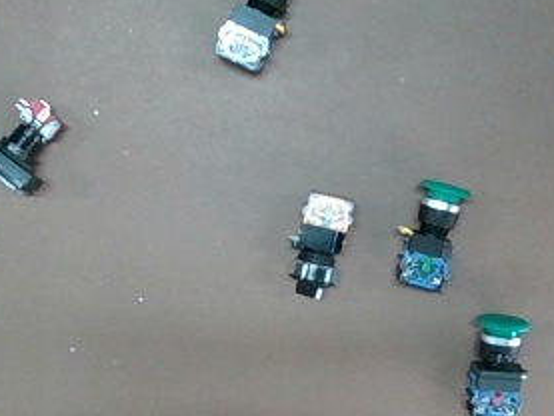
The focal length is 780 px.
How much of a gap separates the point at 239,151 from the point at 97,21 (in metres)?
0.145

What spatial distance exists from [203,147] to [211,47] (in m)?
0.075

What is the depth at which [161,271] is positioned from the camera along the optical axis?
0.600 meters

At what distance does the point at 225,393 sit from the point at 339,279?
127 mm

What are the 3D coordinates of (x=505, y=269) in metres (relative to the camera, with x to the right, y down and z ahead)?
(0.176, 0.048, 0.599)

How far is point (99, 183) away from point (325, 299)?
0.196 m

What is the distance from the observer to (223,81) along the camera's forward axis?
0.595m

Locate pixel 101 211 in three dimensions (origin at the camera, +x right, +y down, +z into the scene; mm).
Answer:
(-136, 3, 599)

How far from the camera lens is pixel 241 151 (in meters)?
0.597

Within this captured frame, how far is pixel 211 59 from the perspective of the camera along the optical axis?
595mm

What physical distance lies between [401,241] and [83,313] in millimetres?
254

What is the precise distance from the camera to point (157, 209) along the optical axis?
1.963 feet

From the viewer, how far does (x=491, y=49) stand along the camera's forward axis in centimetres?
59.4

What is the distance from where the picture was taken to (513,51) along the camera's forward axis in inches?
23.39

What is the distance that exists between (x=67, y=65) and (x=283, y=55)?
0.164 m

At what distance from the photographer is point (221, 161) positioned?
1.958 ft

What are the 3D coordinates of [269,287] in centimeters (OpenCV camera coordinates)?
(-0.7, 6.2, 60.0)

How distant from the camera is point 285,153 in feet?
1.957
